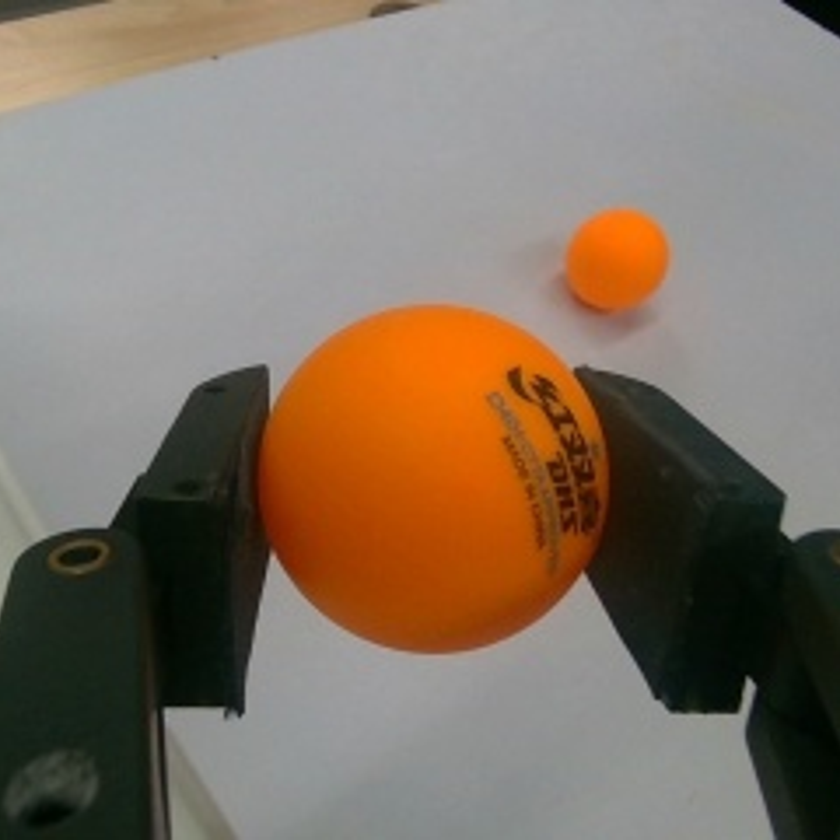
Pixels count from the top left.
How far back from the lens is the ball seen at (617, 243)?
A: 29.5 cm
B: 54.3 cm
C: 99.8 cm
A
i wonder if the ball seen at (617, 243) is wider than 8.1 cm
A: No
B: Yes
A
